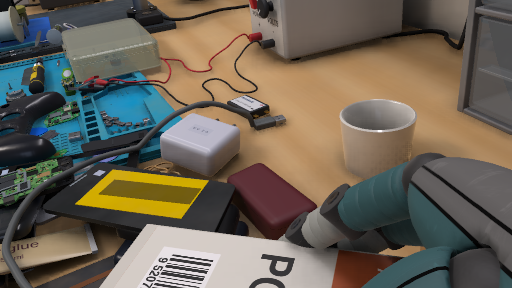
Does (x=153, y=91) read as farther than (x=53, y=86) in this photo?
No

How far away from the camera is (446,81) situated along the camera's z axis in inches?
21.06

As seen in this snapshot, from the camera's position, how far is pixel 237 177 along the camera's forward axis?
364 mm

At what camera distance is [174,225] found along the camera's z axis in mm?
314

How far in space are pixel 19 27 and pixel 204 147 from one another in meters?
0.605

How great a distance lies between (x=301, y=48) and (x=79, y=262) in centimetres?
41.7

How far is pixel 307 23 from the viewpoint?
624 mm

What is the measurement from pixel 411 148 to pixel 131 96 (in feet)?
1.163

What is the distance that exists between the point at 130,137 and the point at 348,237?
34.6 cm

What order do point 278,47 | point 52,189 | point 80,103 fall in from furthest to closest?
point 278,47
point 80,103
point 52,189

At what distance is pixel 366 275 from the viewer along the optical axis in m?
0.150

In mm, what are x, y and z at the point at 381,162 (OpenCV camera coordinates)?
(97, 14, 367)

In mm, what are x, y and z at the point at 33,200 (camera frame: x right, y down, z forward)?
(-174, 44, 371)

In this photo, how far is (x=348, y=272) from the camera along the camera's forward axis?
0.151 metres

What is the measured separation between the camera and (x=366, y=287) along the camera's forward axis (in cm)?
8.1

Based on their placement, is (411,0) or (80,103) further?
(411,0)

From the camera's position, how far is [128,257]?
0.166 m

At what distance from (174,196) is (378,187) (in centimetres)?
23.5

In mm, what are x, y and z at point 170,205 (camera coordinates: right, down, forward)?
(-60, 43, 334)

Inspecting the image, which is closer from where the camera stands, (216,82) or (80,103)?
(80,103)

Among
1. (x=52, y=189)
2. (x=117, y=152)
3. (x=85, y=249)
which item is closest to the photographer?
(x=85, y=249)

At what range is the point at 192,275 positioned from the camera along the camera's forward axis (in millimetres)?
155

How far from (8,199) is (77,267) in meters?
0.089
